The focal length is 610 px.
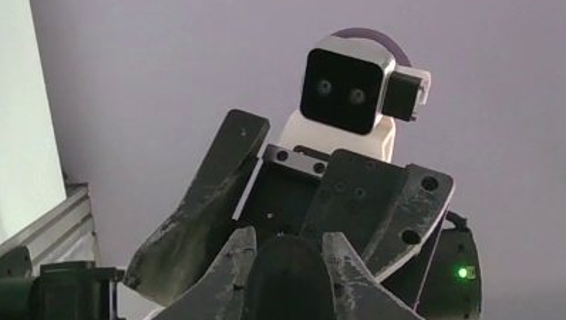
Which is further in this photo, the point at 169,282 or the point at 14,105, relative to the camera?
the point at 14,105

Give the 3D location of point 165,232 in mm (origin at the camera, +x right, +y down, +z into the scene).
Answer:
(-43, 27, 228)

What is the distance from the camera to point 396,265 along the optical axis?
0.244 metres

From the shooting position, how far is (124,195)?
36.23 inches

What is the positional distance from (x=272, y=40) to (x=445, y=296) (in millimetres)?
580

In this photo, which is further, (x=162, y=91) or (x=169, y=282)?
(x=162, y=91)

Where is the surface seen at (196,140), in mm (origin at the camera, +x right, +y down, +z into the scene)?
(-125, -29, 895)

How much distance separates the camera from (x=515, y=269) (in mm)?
918

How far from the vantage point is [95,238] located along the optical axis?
0.934 m

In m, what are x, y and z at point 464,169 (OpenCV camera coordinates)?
(0.265, 0.015, 0.888)

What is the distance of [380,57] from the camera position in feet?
1.019

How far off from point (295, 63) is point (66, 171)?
14.79 inches

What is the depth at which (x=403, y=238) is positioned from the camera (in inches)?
10.22

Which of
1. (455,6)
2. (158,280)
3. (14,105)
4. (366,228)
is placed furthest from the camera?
(455,6)

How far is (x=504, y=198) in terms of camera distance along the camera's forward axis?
2.937 ft

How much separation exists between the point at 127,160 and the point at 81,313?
35.3cm

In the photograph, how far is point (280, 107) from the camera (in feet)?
2.882

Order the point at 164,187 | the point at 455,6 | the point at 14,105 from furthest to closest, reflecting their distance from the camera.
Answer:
1. the point at 164,187
2. the point at 455,6
3. the point at 14,105

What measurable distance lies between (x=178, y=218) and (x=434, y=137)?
0.692 m

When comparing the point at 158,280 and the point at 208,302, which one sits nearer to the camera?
the point at 208,302

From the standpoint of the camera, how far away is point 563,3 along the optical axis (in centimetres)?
83.1

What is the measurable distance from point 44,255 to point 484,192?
61.4 centimetres

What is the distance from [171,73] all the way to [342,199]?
0.630 metres
